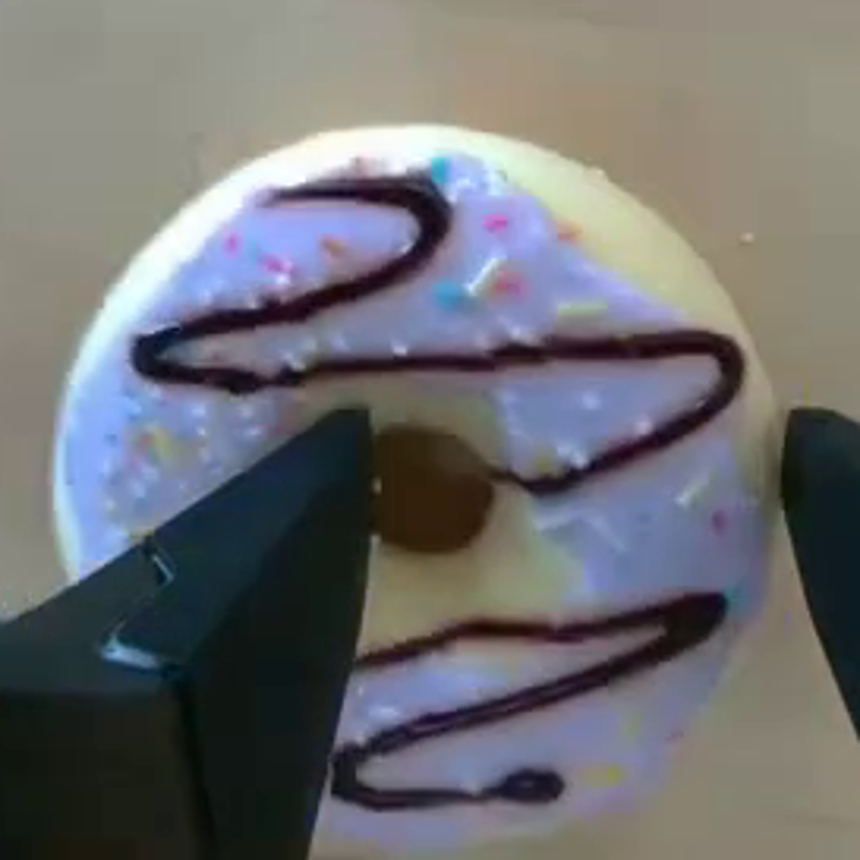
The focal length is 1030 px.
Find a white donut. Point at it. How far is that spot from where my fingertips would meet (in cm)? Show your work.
Where the fingertips would meet: pixel (602, 471), depth ~ 10.9 cm
White donut: pixel (420, 275), depth ~ 9.8 cm
Forward = object depth - fingertip depth = 9.8 - 10.9 = -1.1 cm
Right of the fingertips ~ -1.8 cm
Down from the fingertips ~ -2.0 cm
Straight-line distance = sqrt(forward**2 + right**2 + down**2) = sqrt((-1.1)**2 + (-1.8)**2 + (-2.0)**2) = 2.9 cm
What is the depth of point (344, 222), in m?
0.097
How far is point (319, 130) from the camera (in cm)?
12.9
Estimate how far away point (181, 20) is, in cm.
12.8
